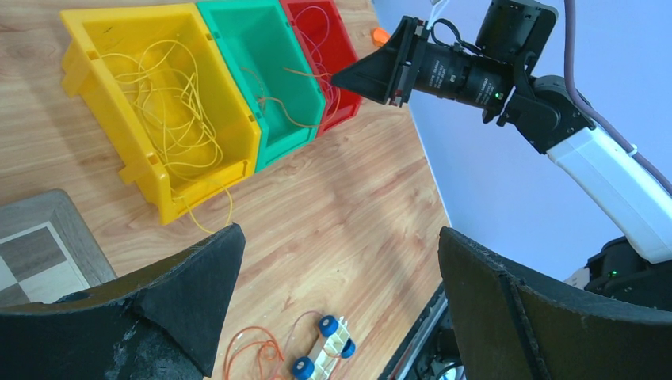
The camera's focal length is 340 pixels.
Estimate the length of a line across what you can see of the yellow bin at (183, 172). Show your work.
Real size ~ 12.9 cm
Edge pixels: (100, 125), (222, 58)
Size in the image = sqrt((222 - 100)**2 + (125 - 58)**2) = 139 px
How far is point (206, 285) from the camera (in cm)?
10.9
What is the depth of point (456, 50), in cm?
38.4
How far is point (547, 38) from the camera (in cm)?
34.6
